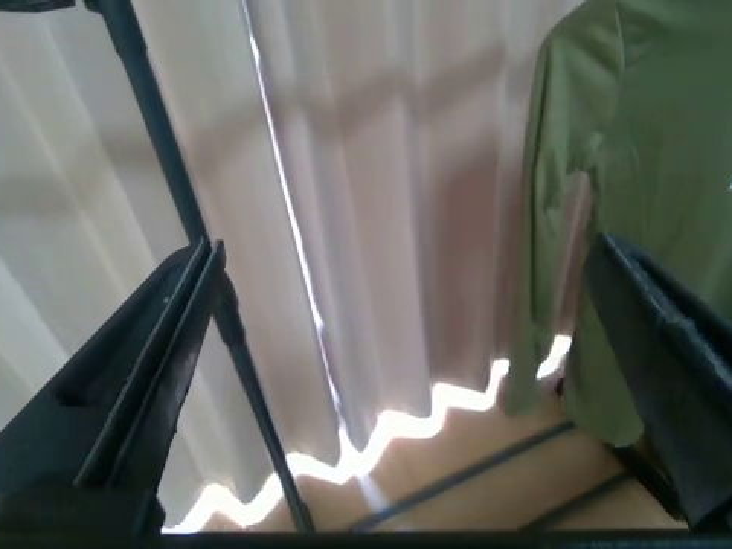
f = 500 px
Query: Where along the depth axis is the point at (156, 127), counting from the camera?
Result: I'd estimate 38.8 centimetres.
Query: Estimate how far from the lens the point at (555, 177) is.
Result: 57.5 centimetres from the camera.
Query: Give the depth of the point at (560, 130) relative to the camera.
Result: 54.1 centimetres or so.
Query: Could you work out the distance between the point at (630, 156) and the point at (560, 130)?
Result: approx 7.7 centimetres
Query: Can you tell me whether the point at (173, 270) or the point at (630, 156) is closer to the camera?
Result: The point at (173, 270), by the look of it.
Query: Estimate depth: the point at (227, 322).
Result: About 52.3 centimetres.
Query: The point at (156, 127) to the point at (154, 49), how far?
Result: About 27.7 centimetres apart.
